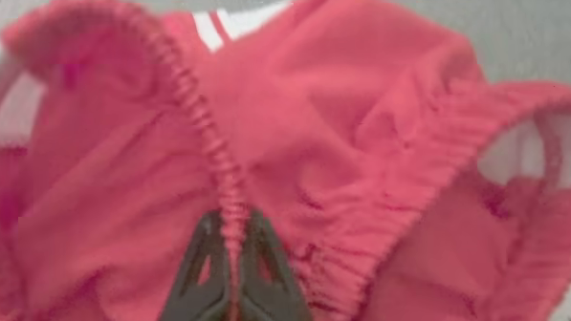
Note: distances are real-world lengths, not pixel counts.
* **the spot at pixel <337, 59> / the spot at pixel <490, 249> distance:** 5.7 cm.
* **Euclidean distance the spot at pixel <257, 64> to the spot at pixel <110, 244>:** 5.7 cm.
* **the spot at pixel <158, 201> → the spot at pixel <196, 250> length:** 2.2 cm.
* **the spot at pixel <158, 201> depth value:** 10.4 cm.
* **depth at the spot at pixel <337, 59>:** 12.0 cm.
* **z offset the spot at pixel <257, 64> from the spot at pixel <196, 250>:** 3.2 cm.
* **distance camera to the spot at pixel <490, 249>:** 10.5 cm.
